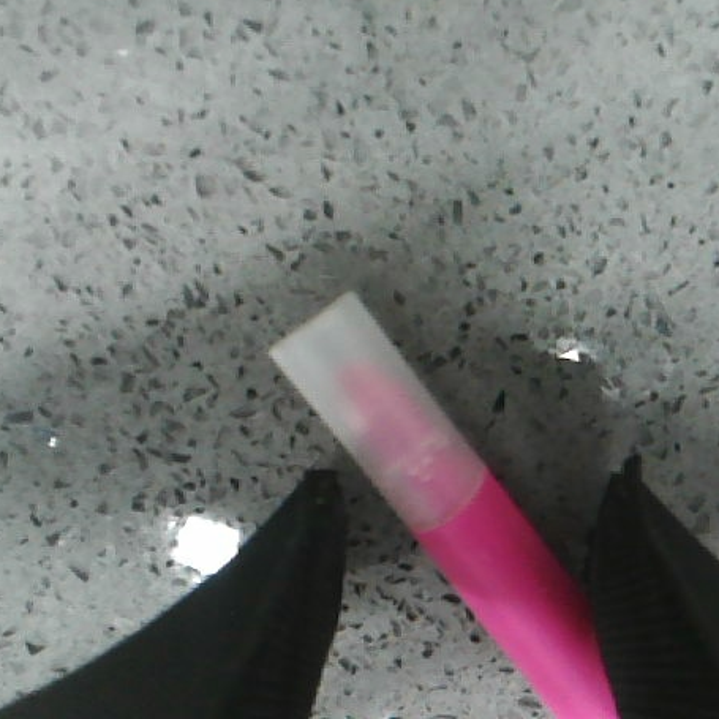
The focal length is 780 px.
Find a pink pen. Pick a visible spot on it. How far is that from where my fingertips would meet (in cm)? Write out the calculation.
Where the fingertips would meet: pixel (469, 529), depth ~ 11.6 cm
Pink pen: pixel (338, 356), depth ~ 11.4 cm
Forward = object depth - fingertip depth = 11.4 - 11.6 = -0.2 cm
Right of the fingertips ~ -1.9 cm
Down from the fingertips ~ -2.6 cm
Distance = sqrt(forward**2 + right**2 + down**2) = sqrt((-0.2)**2 + (-1.9)**2 + (-2.6)**2) = 3.2 cm
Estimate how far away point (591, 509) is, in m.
0.128
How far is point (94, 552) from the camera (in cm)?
12.1
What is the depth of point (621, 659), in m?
0.100
